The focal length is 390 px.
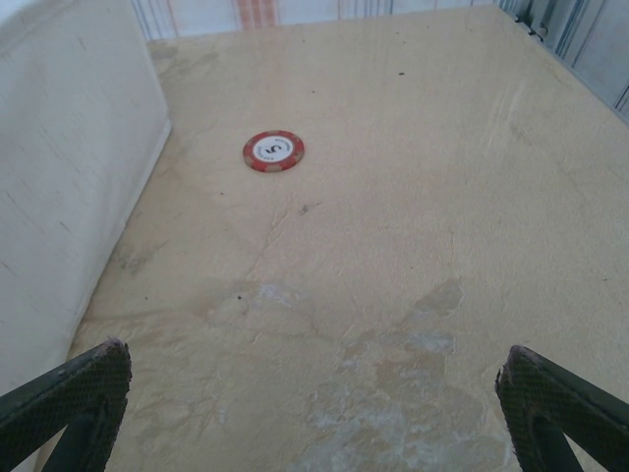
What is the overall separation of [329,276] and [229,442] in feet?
0.274

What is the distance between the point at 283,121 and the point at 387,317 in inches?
6.48

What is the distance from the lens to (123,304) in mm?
186

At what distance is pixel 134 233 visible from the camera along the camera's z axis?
216 millimetres

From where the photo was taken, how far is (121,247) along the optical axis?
210 millimetres

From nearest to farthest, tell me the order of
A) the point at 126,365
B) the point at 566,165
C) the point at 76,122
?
the point at 126,365 → the point at 76,122 → the point at 566,165

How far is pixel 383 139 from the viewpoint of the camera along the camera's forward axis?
0.257m

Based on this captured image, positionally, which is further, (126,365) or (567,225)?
(567,225)

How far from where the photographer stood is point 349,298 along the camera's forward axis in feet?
0.599

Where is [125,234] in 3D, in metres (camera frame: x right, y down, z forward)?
(-0.105, 0.001, 0.216)

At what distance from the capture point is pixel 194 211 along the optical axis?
0.224 m

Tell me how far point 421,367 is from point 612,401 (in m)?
0.097

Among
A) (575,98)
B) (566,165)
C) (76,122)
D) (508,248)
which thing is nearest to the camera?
(76,122)

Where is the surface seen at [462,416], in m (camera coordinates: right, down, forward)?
(0.058, 0.070, 0.147)

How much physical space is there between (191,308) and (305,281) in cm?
5.6

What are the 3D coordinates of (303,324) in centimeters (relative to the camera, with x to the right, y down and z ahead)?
(-0.4, 4.1, 17.5)

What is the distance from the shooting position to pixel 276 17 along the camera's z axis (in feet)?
1.278

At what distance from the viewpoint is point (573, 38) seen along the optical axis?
36.7 cm

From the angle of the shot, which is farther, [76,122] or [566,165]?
[566,165]

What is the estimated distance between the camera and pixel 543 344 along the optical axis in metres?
0.163

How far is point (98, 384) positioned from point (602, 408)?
9.7 centimetres

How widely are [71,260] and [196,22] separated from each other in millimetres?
308

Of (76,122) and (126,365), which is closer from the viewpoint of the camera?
(126,365)
